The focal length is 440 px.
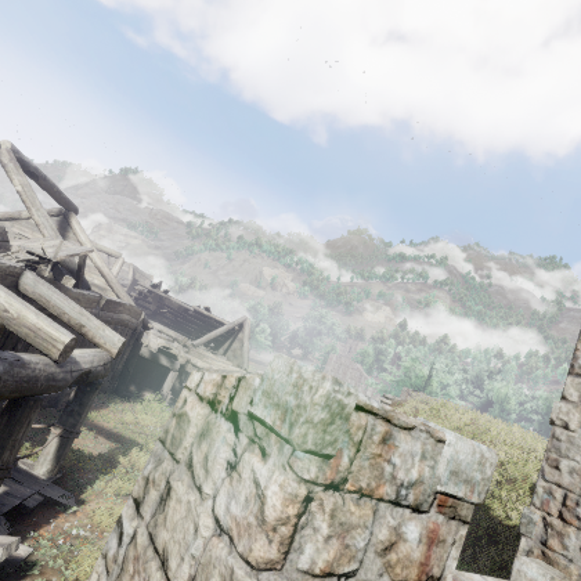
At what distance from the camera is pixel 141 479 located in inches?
107

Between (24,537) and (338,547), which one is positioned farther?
(24,537)

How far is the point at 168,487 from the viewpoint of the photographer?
8.02 feet

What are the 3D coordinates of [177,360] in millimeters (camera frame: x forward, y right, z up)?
(26556, -6355, -3957)

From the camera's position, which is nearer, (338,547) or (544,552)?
(338,547)

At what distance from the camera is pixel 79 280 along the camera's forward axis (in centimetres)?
1308

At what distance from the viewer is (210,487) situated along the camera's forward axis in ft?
7.00

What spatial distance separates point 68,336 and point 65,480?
3733 mm

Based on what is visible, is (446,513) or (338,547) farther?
(446,513)

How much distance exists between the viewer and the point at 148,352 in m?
23.7

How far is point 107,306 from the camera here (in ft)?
48.0

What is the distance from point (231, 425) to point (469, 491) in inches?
50.8

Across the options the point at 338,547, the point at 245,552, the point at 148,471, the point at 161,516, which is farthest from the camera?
the point at 148,471

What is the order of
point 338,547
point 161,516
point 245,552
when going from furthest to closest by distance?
point 161,516
point 338,547
point 245,552

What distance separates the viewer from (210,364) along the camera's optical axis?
27.3 meters

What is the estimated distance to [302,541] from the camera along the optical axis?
71.3 inches

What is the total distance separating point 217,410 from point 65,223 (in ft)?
62.1

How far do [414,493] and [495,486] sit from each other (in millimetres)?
9923

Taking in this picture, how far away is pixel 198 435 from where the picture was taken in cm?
244

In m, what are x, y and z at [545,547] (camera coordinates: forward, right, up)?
(4.93, 2.90, -2.89)

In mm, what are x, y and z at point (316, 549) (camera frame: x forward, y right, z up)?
(1852, 114, -1042)

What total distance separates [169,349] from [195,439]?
2209 centimetres

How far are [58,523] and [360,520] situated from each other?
720 centimetres
